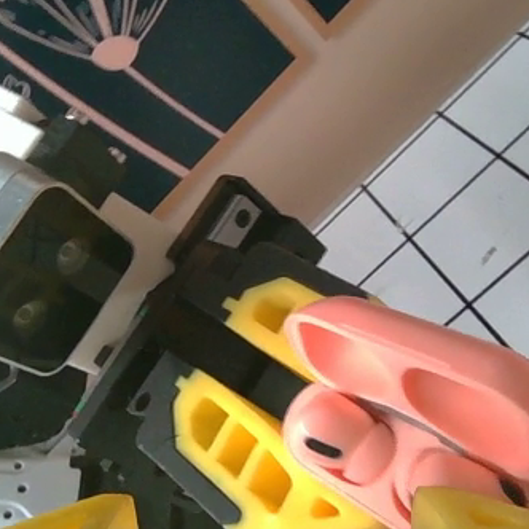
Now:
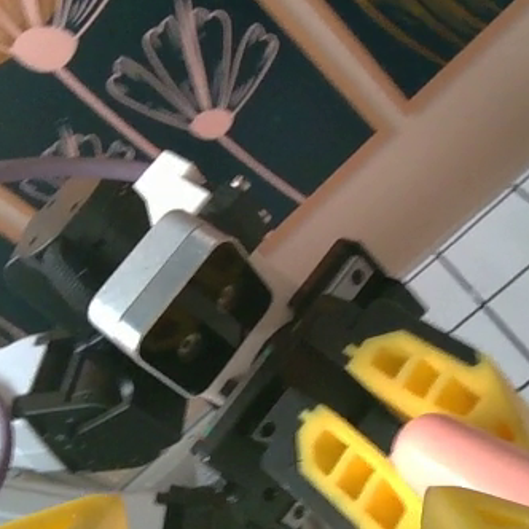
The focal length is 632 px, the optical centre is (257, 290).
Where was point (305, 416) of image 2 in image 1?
[181, 384]
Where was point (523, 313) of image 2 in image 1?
[449, 245]
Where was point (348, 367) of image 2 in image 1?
[228, 323]
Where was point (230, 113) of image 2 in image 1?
[134, 41]
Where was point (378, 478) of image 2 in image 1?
[261, 450]
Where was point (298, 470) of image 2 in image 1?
[175, 446]
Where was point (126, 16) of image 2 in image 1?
out of view
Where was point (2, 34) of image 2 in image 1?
out of view
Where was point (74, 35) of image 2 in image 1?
out of view
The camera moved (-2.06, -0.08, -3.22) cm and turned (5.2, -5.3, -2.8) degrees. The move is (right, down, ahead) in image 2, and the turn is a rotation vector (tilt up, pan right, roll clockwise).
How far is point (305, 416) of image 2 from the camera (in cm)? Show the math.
Match in image 1: (181, 384)
Lens distortion: small
Corrected for the turn = (181, 384) rotated by (-5.2, 5.3, 2.8) degrees = (233, 440)
Shift in x = 233 − 305 = -72 px
Pixels from centre = 233 − 257 = -24 px
Depth = (focal length × move right − pixels from centre × move ahead) / shift = (632 × (-2.06) − (-24) × (-3.22)) / (-72) = (-1301.92 − 77.28) / (-72) = -1379.2 / (-72) = 19.2 cm
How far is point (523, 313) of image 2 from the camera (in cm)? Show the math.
Match in image 1: (449, 245)
Lens distortion: small
Corrected for the turn = (449, 245) rotated by (-5.2, 5.3, 2.8) degrees = (515, 313)
Shift in x = 515 − 523 = -8 px, too small to triangulate
Depth by eye ≈ 53.3 cm
